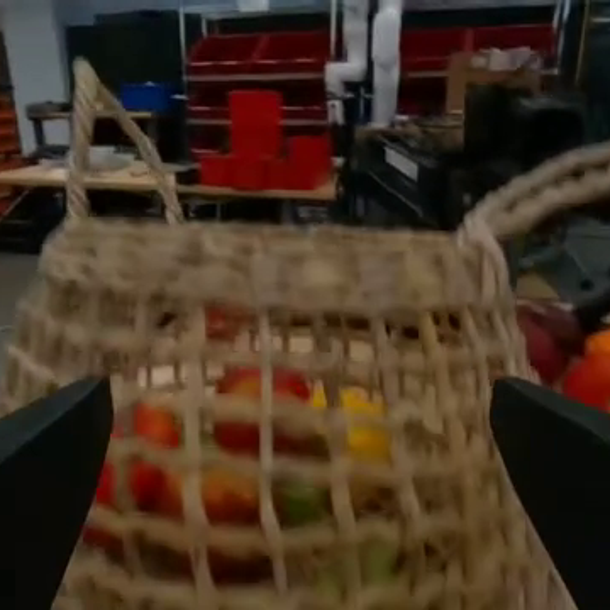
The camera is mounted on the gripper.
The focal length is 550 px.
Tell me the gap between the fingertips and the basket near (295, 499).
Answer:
Looks like 0.103 m.
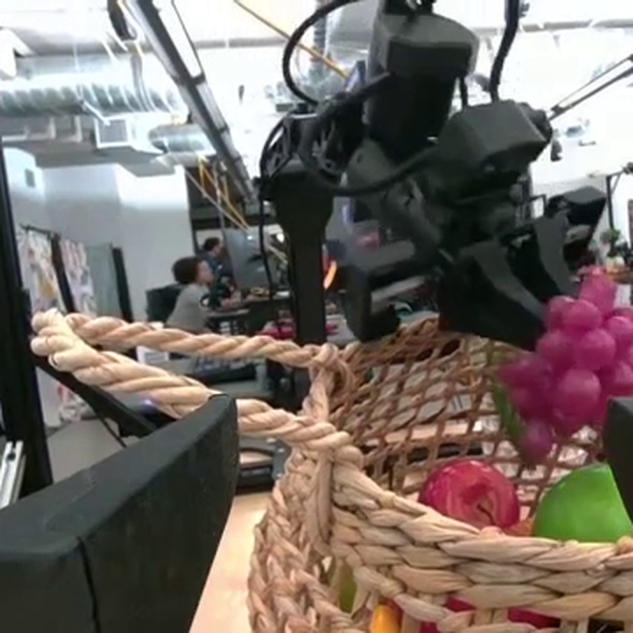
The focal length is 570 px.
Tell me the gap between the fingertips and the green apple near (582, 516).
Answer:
Looks like 0.222 m.
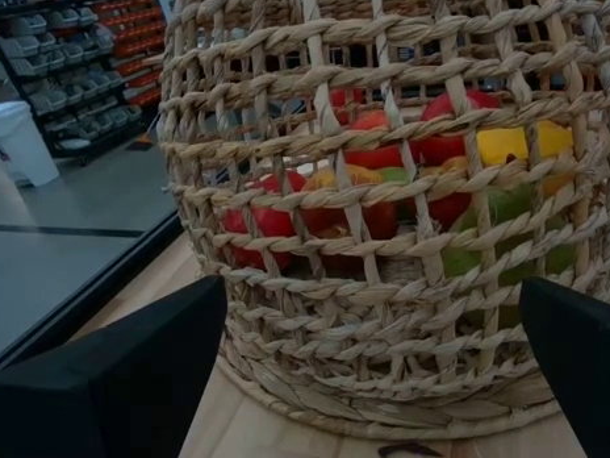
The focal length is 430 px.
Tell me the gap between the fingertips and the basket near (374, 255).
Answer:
Looks like 0.076 m.
